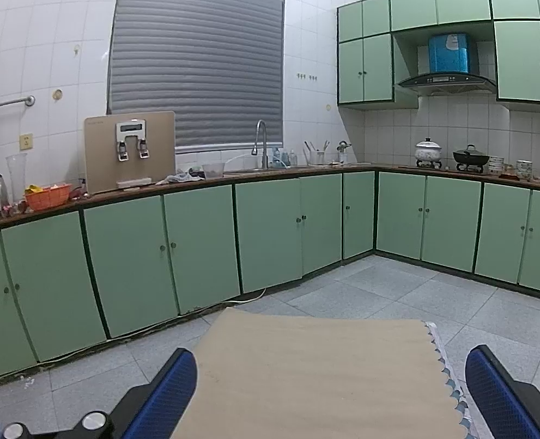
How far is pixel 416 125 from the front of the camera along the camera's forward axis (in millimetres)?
2818

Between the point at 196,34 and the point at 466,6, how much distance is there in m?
1.999

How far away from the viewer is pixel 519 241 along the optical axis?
5.790 ft

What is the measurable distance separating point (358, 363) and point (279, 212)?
1549 mm

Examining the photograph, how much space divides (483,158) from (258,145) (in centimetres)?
172.6

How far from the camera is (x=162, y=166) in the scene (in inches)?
73.28

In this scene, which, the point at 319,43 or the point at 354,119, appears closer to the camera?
the point at 319,43

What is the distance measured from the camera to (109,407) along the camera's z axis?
44.10 inches

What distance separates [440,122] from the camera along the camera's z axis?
262.2 centimetres

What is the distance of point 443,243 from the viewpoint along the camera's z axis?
2.261m

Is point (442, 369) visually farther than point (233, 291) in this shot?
No

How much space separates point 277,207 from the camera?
2.110m

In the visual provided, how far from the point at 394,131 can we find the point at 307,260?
64.75 inches

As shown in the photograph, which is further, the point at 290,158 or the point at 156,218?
the point at 290,158

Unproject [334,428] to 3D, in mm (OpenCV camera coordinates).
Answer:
(92, 333, 451)

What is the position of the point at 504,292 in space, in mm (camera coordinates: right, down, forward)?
(1591, 476, 1830)

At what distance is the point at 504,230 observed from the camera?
1.848 m
